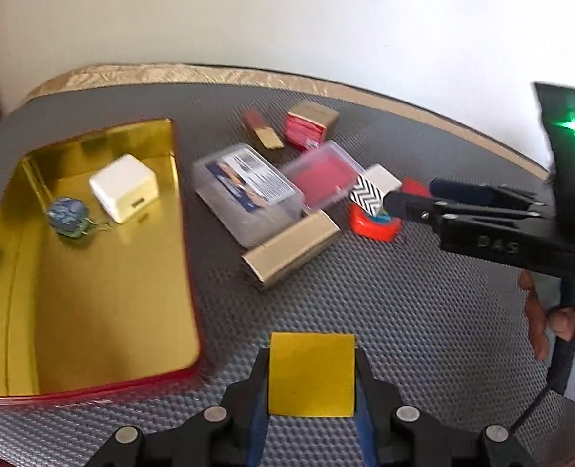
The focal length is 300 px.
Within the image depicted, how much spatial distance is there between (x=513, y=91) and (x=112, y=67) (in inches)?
27.22

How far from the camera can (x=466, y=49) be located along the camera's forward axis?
1.080ft

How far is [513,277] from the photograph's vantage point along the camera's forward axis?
0.279 metres

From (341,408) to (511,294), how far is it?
287 millimetres

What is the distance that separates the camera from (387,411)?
2.89 inches

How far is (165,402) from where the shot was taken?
0.164 meters

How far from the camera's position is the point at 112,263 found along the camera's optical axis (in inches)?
8.57

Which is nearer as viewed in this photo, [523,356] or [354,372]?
[354,372]

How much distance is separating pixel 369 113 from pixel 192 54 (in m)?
0.320

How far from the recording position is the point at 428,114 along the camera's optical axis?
433 mm

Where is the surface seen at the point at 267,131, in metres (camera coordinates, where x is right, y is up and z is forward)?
(-0.023, 0.113, 0.320)

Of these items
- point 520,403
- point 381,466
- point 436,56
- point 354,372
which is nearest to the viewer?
point 381,466

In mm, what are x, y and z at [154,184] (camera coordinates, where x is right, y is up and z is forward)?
(-117, 46, 249)

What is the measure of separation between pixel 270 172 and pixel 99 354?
19.7 centimetres

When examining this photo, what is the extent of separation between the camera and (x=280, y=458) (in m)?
0.152

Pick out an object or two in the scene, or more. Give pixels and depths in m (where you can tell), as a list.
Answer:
- charger (122,187): 0.228 m
- table (414,311): 0.234 m
- open tin (86,277): 0.206 m
- keyring (68,215)

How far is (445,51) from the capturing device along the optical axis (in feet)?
1.135

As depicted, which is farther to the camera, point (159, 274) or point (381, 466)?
point (159, 274)
